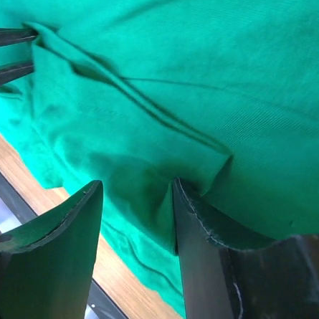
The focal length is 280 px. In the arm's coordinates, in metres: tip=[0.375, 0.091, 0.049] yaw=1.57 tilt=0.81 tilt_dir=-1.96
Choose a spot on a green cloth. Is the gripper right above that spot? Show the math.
Green cloth: pixel (238, 61)
Spot straight below the gripper: (150, 176)
Gap right in the image ≈ 0.038 m
Gap up in the image ≈ 0.070 m
Image right, in the arm's axes = (cos(yaw), sin(yaw)) = (cos(1.57), sin(1.57)) = (0.001, 1.000)
Image up, in the arm's axes = (-sin(yaw), cos(yaw)) = (-1.000, 0.001)
Move = gap right × image right + gap up × image up = 0.038 × (0.001, 1.000) + 0.070 × (-1.000, 0.001) = (-0.070, 0.038) m
Goal = tip + move = (0.375, 0.091) + (-0.070, 0.038) = (0.305, 0.129) m
Distance to move = √((-0.070)² + 0.038²) = 0.080 m
Lined up (within 0.02 m)? 0.080 ≥ 0.02, so no
